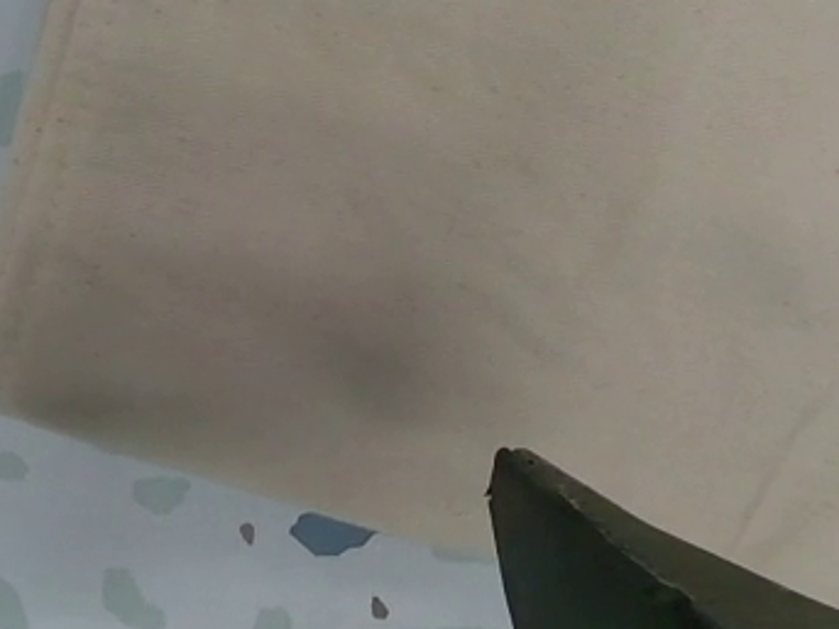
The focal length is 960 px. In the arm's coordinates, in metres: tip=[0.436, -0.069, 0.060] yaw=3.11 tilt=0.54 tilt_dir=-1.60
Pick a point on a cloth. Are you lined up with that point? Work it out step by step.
Cloth: pixel (544, 79)
Spot straight below the gripper: (241, 363)
Gap right in the image ~ 0.055 m
Gap up in the image ~ 0.056 m
Image right, in the arm's axes = (cos(yaw), sin(yaw)) = (cos(3.11), sin(3.11)) = (-1.000, 0.032)
Image up, in the arm's axes = (-sin(yaw), cos(yaw)) = (-0.032, -1.000)
Move = gap right * image right + gap up * image up = 0.055 * (-1.000, 0.032) + 0.056 * (-0.032, -1.000) = (-0.057, -0.054) m
New position = tip + move = (0.436, -0.069) + (-0.057, -0.054) = (0.379, -0.123) m
Distance to move = sqrt((-0.057)**2 + (-0.054)**2) = 0.079 m
Lined up (within 0.02 m)? 0.079 >= 0.02, so no
